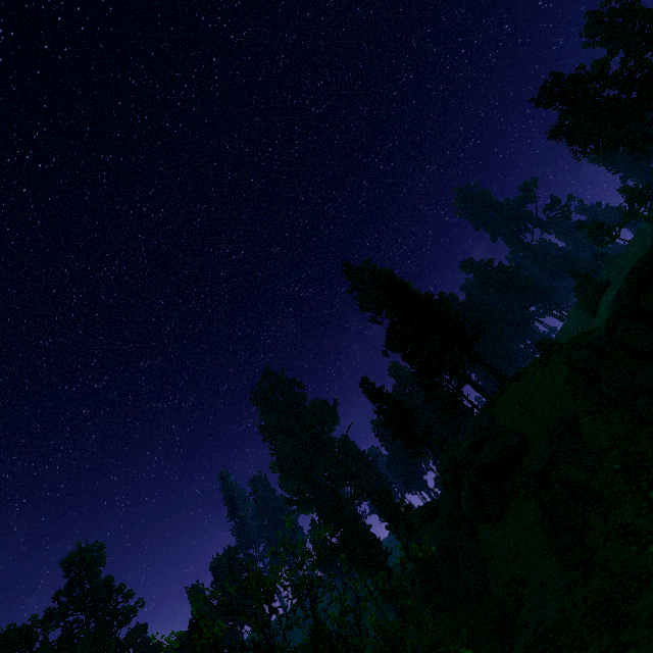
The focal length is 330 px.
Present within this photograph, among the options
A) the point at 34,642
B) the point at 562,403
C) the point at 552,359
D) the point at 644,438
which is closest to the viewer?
the point at 644,438

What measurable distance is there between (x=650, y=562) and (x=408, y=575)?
9.24m

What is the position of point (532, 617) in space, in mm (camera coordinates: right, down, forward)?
(9922, 14059, 15758)

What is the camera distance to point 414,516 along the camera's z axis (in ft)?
125

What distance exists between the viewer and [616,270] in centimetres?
5691

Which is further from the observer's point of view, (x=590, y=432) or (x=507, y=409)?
(x=507, y=409)

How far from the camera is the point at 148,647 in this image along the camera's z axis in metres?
78.8

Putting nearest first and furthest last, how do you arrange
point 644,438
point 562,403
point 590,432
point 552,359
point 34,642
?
point 644,438 < point 590,432 < point 562,403 < point 552,359 < point 34,642

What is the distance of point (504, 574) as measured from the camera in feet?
66.6

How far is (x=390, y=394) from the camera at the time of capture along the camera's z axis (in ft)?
146

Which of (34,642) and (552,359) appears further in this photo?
(34,642)

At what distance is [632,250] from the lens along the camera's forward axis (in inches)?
2233

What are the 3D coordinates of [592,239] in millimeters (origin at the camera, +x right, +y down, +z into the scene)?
(55051, -18069, 67625)

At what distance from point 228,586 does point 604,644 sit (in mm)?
13199

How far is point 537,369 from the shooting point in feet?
69.8

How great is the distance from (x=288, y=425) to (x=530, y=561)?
6626cm

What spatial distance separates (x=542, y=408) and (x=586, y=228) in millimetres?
68927

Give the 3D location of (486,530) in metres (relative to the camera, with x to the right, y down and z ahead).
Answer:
(11.31, 14.42, 23.12)

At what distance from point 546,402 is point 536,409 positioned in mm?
742

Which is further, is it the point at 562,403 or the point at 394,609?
the point at 394,609

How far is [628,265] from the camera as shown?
54.5m

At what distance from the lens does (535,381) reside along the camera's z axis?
812 inches

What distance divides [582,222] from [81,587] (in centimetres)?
13275
